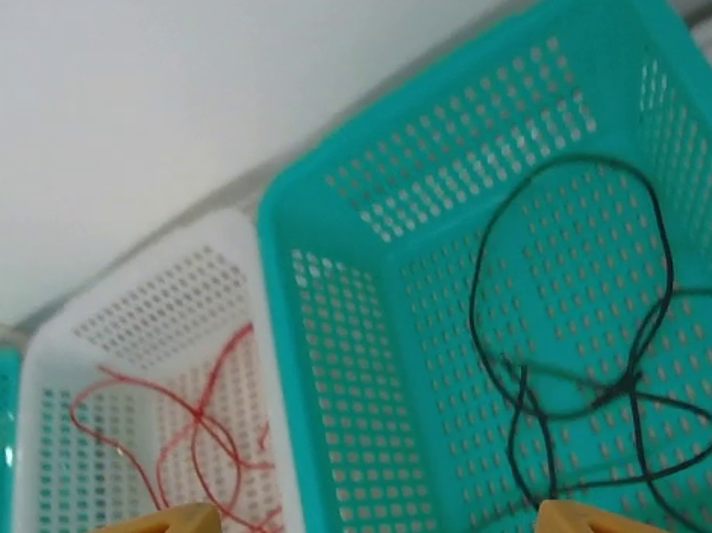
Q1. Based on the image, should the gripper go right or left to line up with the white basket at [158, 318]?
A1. Left.

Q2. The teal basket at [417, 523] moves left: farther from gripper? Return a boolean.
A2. False

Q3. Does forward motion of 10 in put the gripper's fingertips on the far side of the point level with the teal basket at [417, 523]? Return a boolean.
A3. True

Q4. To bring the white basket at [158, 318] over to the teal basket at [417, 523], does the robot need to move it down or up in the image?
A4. Down.

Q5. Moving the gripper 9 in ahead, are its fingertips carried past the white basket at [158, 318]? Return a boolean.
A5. False

